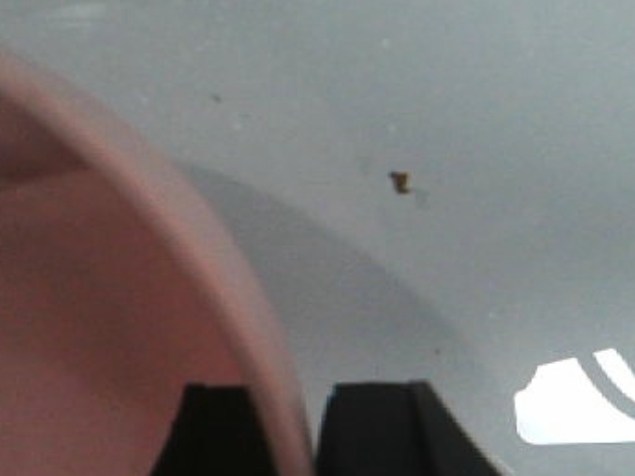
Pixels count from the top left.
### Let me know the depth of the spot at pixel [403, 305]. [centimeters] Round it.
16 cm.

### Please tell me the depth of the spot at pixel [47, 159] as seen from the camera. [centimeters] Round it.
Roughly 14 cm from the viewpoint.

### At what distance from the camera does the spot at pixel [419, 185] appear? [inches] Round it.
Looks like 6 in.

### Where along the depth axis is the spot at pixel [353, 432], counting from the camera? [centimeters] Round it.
Approximately 10 cm.

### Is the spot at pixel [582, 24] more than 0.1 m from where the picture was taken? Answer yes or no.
yes

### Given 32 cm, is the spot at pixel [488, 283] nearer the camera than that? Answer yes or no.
yes

